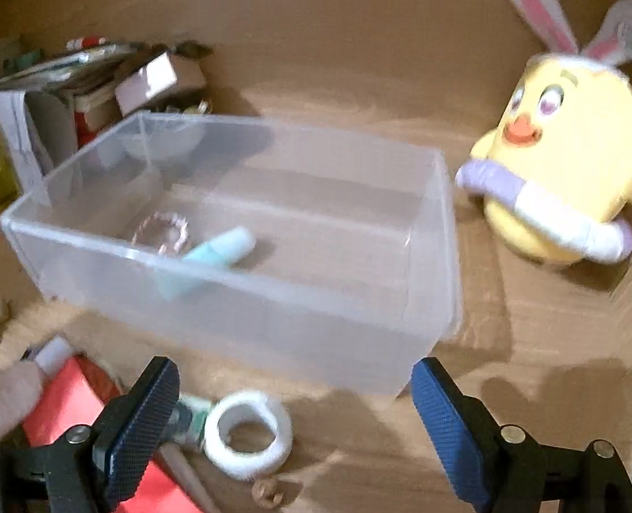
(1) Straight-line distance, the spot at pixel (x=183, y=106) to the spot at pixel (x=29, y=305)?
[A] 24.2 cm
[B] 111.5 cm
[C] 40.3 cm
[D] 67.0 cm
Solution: A
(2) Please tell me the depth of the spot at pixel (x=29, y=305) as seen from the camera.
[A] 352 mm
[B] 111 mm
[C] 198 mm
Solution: C
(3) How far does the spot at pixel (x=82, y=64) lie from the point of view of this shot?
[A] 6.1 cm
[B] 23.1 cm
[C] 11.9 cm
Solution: B
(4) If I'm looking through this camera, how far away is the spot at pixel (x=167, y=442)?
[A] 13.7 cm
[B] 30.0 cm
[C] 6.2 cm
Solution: A
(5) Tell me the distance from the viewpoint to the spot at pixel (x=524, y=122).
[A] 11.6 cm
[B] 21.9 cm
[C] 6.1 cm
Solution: B
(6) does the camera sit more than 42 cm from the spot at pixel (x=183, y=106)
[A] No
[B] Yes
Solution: A
